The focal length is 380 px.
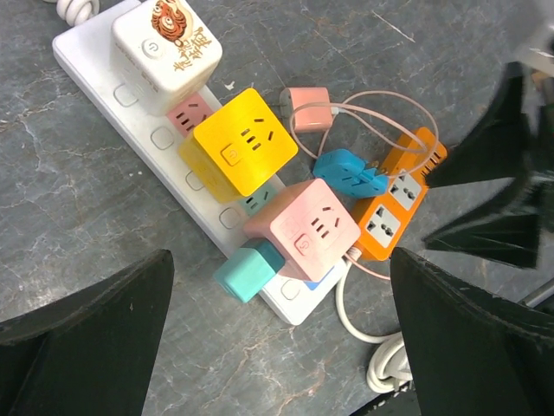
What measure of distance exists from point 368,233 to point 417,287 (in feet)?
0.846

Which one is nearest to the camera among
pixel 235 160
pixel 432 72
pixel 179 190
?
pixel 235 160

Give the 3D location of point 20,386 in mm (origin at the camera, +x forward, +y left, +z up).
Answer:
(64, 44, -31)

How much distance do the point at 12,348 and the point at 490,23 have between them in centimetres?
64.4

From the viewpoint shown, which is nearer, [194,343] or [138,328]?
[138,328]

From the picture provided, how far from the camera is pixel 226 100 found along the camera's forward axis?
0.355m

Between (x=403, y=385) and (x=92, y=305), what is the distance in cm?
40.7

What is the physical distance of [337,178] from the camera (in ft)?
1.185

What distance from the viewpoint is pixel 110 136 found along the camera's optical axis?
0.312 meters

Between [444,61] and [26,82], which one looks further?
[444,61]

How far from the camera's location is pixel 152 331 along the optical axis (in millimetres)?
126

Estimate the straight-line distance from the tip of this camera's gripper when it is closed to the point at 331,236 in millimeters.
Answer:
141

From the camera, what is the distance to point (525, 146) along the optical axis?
288 mm

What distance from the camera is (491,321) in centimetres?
7.8

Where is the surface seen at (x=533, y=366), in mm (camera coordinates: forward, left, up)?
(62, -44, -27)

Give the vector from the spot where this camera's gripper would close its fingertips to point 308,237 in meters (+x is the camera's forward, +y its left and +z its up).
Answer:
(0.126, -0.022, -0.003)

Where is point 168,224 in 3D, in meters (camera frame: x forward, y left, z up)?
(0.325, 0.093, -0.015)

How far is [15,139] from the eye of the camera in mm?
285

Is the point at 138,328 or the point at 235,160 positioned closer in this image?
the point at 138,328

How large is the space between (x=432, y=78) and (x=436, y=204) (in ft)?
0.526

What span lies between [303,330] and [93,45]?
0.998ft

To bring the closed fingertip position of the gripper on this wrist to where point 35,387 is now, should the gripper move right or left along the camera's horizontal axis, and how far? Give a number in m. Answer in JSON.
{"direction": "left", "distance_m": 0.045}

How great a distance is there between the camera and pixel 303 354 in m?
0.365

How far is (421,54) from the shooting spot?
46.4 centimetres

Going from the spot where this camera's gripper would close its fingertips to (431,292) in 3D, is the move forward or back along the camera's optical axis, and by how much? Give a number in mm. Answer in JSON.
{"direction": "back", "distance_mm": 43}

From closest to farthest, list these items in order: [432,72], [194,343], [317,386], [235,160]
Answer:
[235,160] → [194,343] → [317,386] → [432,72]

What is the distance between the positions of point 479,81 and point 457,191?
164mm
